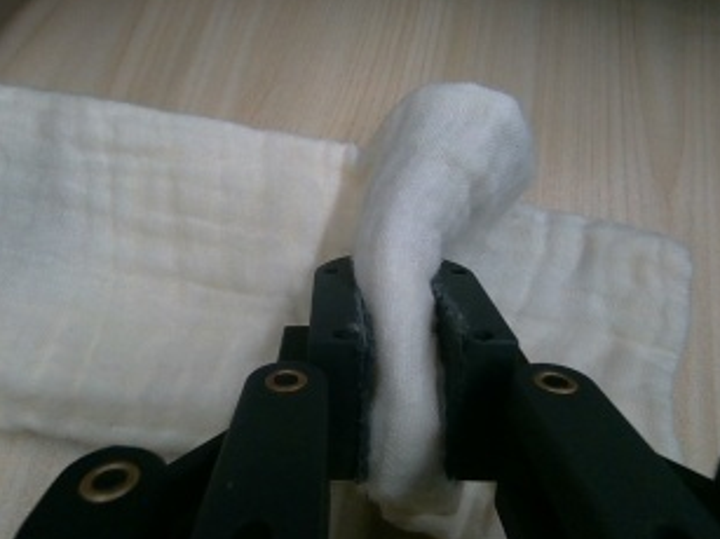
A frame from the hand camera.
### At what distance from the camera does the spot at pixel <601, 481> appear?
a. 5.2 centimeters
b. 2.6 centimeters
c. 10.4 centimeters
a

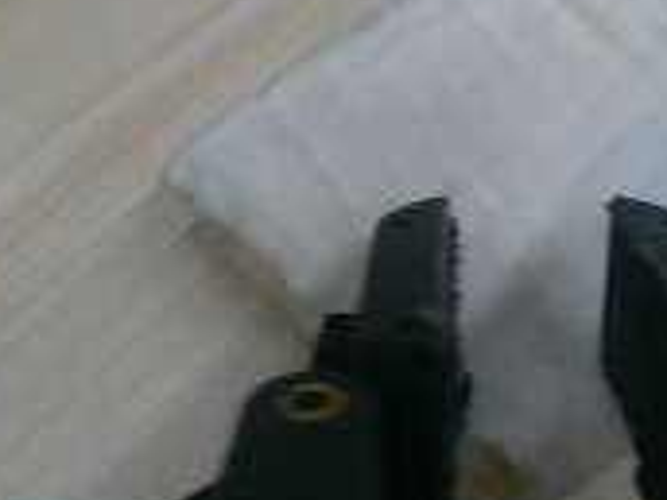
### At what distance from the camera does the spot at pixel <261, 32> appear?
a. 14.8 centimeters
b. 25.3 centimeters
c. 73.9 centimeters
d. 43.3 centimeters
a

